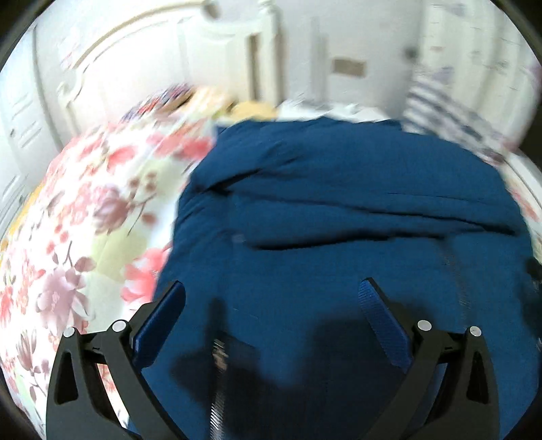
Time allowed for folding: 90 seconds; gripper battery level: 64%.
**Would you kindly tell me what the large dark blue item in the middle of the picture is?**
It is a folded dark blue garment.

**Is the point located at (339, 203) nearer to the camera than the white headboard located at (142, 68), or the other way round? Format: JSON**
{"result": "point located at (339, 203)"}

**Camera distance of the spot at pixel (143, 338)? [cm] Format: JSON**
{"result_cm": 6.2}

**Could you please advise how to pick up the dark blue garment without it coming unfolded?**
Support it from underneath, keeping it level.

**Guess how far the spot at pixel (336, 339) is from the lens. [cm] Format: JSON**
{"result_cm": 11.1}

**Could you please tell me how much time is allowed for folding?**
90 seconds.

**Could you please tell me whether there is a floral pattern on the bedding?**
Yes, there is.

